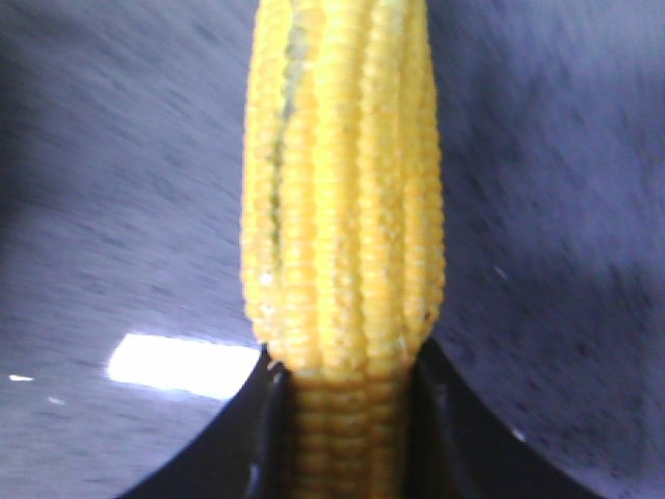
depth from camera for pixel (270, 446) ~7.7 centimeters.
Need depth of pixel (156, 467) from the camera. ~18.9 centimeters.
If you stretched a string from pixel (270, 446) straight to pixel (373, 427), how long would it be? ~2.4 centimeters.
Depth estimate for pixel (373, 427), please. ~9.3 centimeters.
What's the distance from my viewpoint to pixel (485, 368)? ~16.9 centimeters.
Distance of pixel (295, 158) from the lens? ~9.6 centimeters.
which is nearer, pixel (97, 217) or pixel (333, 93) Pixel (333, 93).
If you measured straight from pixel (333, 93) to pixel (485, 368) with a ruler, what would you get? ~11.3 centimeters.
